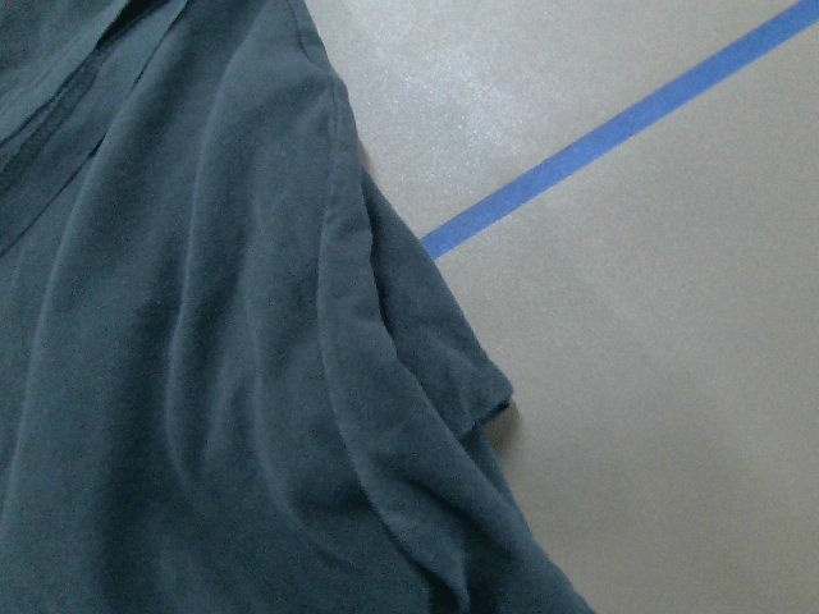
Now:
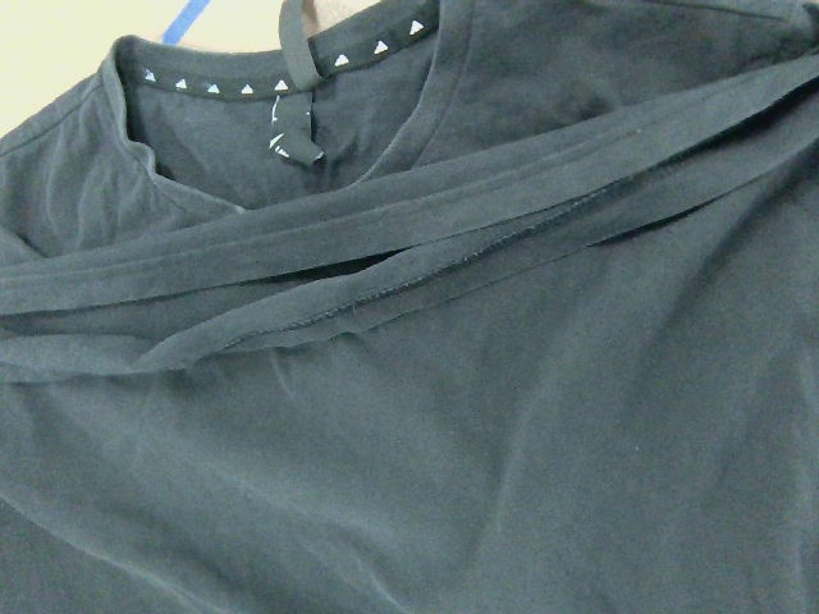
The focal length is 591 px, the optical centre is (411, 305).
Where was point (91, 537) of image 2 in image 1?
out of view
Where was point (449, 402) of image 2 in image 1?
out of view
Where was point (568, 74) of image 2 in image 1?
out of view
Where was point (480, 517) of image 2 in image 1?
out of view
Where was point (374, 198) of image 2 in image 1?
out of view
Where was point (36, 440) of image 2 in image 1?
out of view
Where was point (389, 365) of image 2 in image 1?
out of view
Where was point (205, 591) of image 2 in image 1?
out of view
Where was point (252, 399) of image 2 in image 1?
out of view
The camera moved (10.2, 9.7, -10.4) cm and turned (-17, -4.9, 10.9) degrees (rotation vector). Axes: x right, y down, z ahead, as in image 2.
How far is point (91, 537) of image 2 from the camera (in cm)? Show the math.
Same point in image 1: out of view, so can't triangulate
Depth ≈ 35.2 cm
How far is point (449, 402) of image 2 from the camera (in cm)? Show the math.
Same point in image 1: out of view, so can't triangulate
Depth ≈ 27.6 cm
